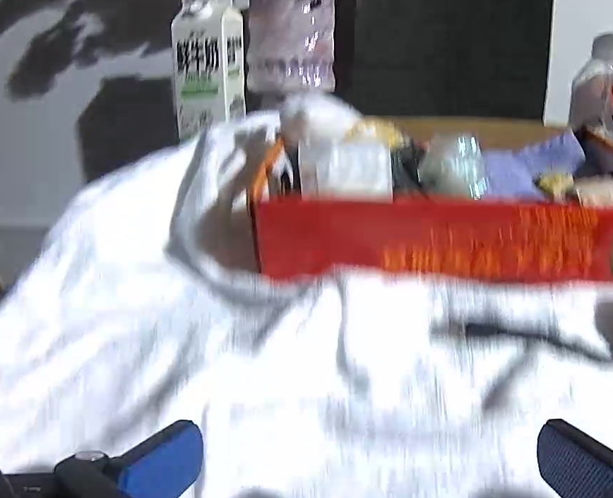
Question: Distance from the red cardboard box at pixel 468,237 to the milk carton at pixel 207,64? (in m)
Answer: Around 0.417 metres.

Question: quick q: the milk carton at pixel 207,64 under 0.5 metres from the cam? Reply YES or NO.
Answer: NO

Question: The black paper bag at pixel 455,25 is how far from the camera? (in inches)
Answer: Close to 23.3 inches.

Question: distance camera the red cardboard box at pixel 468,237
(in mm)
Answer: It's 333 millimetres away.

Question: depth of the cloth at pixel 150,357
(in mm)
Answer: The camera is 294 millimetres from the cloth at pixel 150,357.

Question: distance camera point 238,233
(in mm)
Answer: I'd say 416 millimetres.

